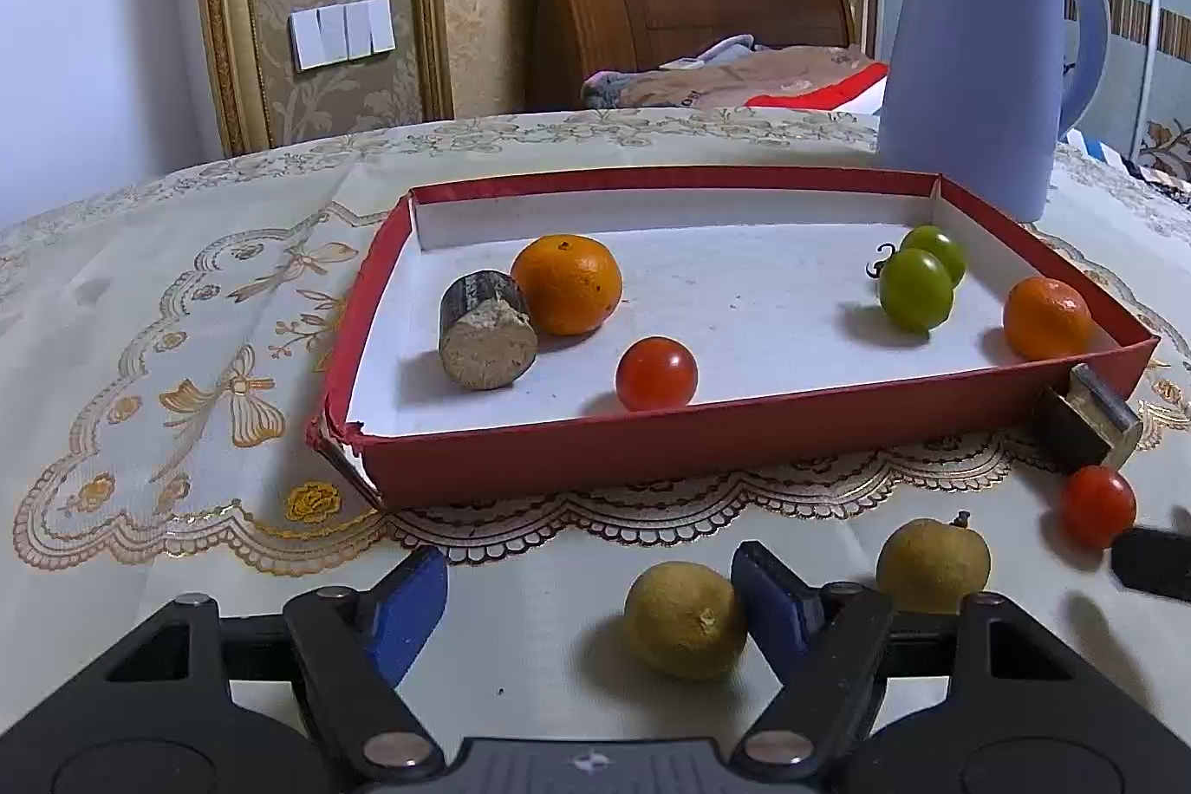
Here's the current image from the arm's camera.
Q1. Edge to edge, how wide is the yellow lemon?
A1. My estimate is 2.7 cm.

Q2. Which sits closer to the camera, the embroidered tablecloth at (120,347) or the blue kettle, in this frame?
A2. The embroidered tablecloth is the nearer one.

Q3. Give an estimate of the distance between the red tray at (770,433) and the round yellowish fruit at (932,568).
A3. Close to 6.2 cm.

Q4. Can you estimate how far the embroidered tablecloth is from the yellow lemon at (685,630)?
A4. I'd say 30.0 cm.

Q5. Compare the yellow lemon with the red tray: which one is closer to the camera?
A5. That would be the yellow lemon.

